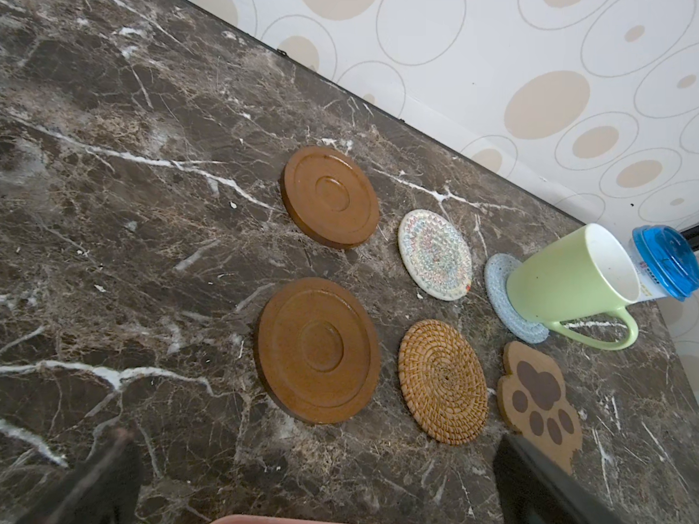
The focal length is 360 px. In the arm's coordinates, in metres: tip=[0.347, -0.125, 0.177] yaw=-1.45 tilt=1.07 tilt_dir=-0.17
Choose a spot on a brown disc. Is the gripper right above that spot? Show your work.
Brown disc: at (317, 344)
Where the gripper would land: (189, 476)
Offset right in the picture ≈ 0.085 m
Offset up in the picture ≈ 0.086 m
Picture right, in the arm's axes = (cos(yaw), sin(yaw)) = (cos(-1.45), sin(-1.45)) = (0.121, -0.993)
Picture up, in the arm's axes = (-sin(yaw), cos(yaw)) = (0.993, 0.121)
Move = offset right * picture right + offset up * picture up = 0.085 * (0.121, -0.993) + 0.086 * (0.993, 0.121) = (0.096, -0.074) m
Goal = tip + move = (0.347, -0.125) + (0.096, -0.074) = (0.443, -0.199) m
Length of the move = sqrt(0.096^2 + (-0.074)^2) = 0.121 m
Lined up (within 0.02 m)? 0.121 >= 0.02, so no
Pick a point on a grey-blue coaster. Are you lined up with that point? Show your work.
Grey-blue coaster: at (500, 266)
Where the gripper would land: (189, 476)
Offset right in the picture ≈ 0.338 m
Offset up in the picture ≈ 0.213 m
Picture right, in the arm's axes = (cos(yaw), sin(yaw)) = (cos(-1.45), sin(-1.45)) = (0.121, -0.993)
Picture up, in the arm's axes = (-sin(yaw), cos(yaw)) = (0.993, 0.121)
Move = offset right * picture right + offset up * picture up = 0.338 * (0.121, -0.993) + 0.213 * (0.993, 0.121) = (0.252, -0.310) m
Goal = tip + move = (0.347, -0.125) + (0.252, -0.310) = (0.599, -0.435) m
Length of the move = sqrt(0.252^2 + (-0.310)^2) = 0.400 m
Lined up (within 0.02 m)? 0.400 >= 0.02, so no
